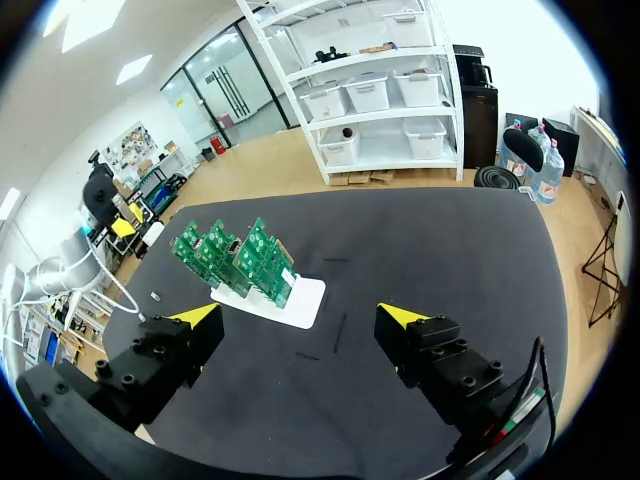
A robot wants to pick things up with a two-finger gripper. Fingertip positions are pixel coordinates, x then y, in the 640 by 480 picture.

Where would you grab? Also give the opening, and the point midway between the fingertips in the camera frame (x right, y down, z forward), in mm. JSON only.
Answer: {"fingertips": [[241, 285], [270, 225]], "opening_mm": 86, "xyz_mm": [-57, 24, 239]}

